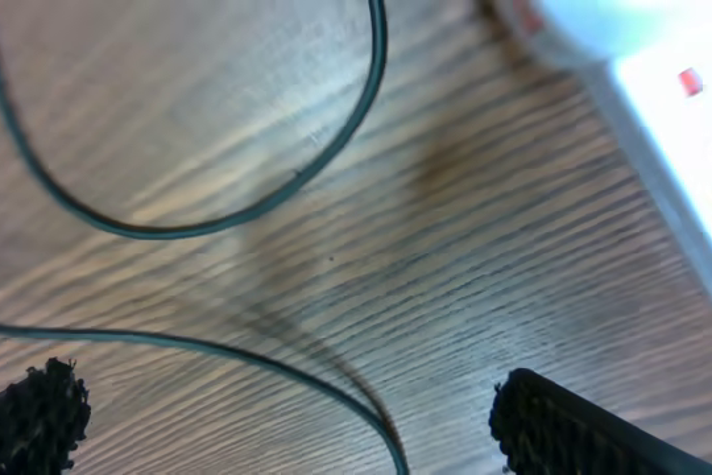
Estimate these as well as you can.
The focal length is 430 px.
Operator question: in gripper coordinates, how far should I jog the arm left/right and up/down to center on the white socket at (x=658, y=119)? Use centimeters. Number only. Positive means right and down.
[+10, -5]
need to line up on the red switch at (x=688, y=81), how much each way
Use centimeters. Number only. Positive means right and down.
[+10, -6]
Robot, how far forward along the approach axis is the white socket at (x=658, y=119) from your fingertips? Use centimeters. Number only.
5
